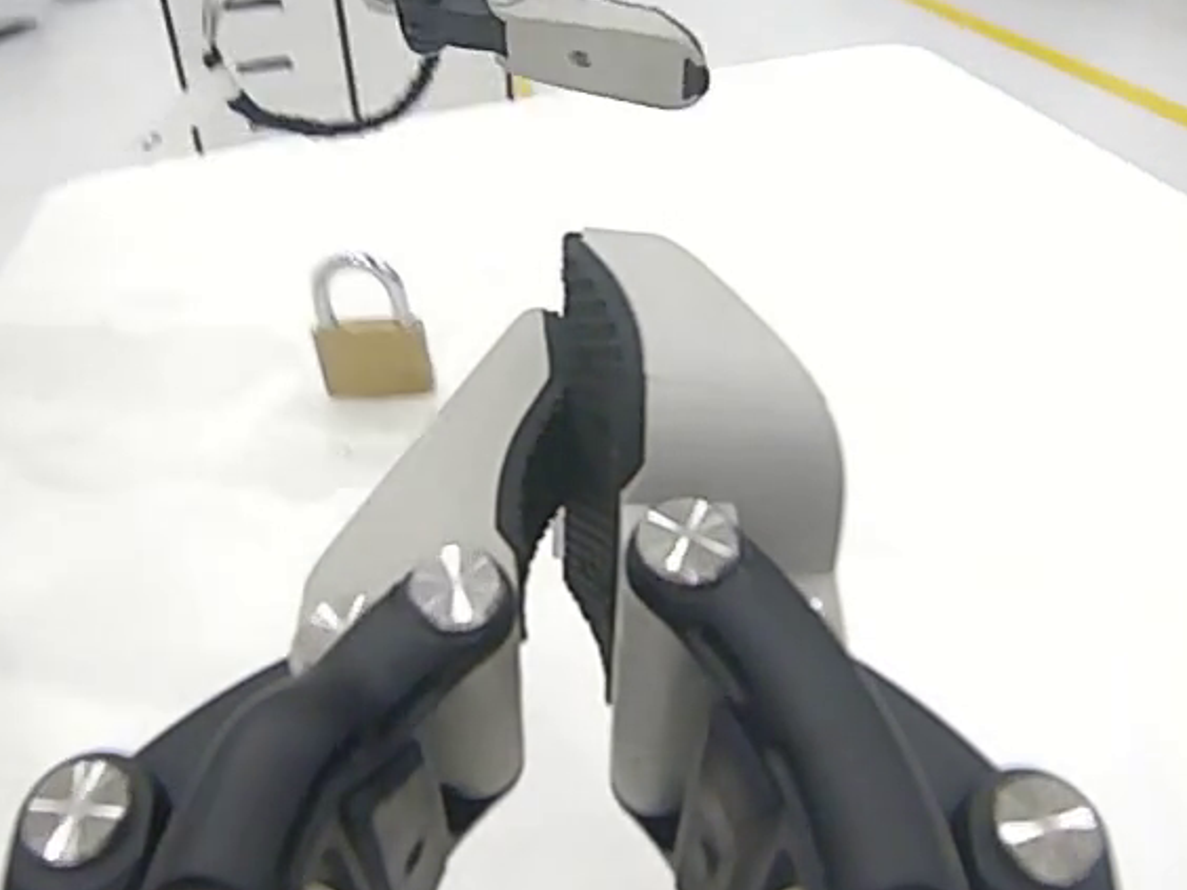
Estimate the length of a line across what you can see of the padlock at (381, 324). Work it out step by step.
Actual size: about 4.4 cm
Opposite edges: (311, 329), (421, 322)
Size in the image = sqrt((421 - 311)^2 + (329 - 322)^2) = 110 px
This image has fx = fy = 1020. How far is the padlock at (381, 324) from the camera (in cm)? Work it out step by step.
Depth = focal length * actual size / size in the image = 1020 * 4.4 / 110 = 40.8 cm
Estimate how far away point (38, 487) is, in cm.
37.9
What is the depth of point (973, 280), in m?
0.445
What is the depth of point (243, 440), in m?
0.394
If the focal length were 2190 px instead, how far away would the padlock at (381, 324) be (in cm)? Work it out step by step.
Depth = focal length * actual size / size in the image = 2190 * 4.4 / 110 = 87.6 cm
